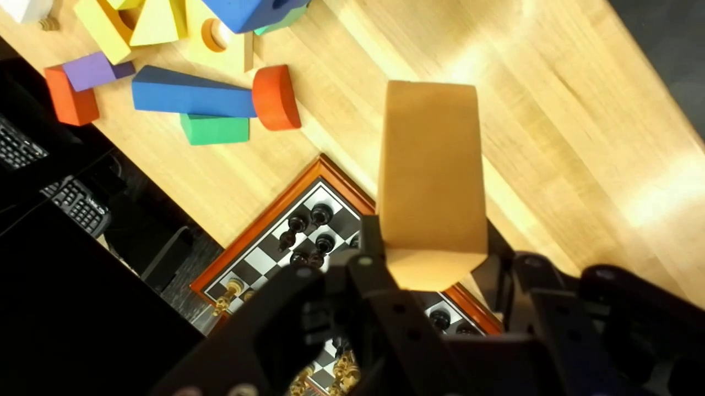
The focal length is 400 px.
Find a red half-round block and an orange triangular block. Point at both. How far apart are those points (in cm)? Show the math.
Red half-round block: at (275, 98), depth ≈ 47.1 cm
Orange triangular block: at (432, 165), depth ≈ 15.7 cm
Difference across the image ≈ 16.0 cm
Depth difference = 47.1 - 15.7 = 31.4 cm
Straight-line distance = √(difference across the image² + depth difference²) = √(16.0² + 31.4²) = 35.2 cm
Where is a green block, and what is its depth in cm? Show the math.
Position in the image: (217, 130)
Opposite edges: (183, 129), (249, 133)
Size in pixels = √((249 - 183)² + (133 - 129)²) = 66 px
Actual size ≈ 8.1 cm
Depth = focal length × actual size / size in pixels = 400 × 8.1 / 66 = 49.1 cm
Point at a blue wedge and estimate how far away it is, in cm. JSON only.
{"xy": [192, 95], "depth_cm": 49.3}
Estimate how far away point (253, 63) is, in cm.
49.8
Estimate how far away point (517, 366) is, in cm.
8.6
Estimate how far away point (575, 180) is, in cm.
47.0
